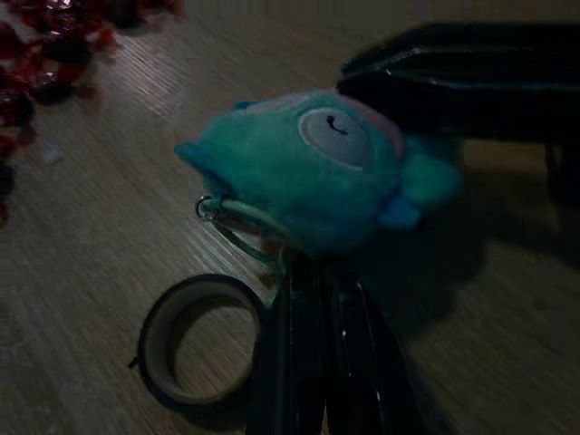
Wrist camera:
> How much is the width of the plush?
about 68 mm
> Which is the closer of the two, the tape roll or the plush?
the plush
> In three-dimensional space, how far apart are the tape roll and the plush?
about 76 mm
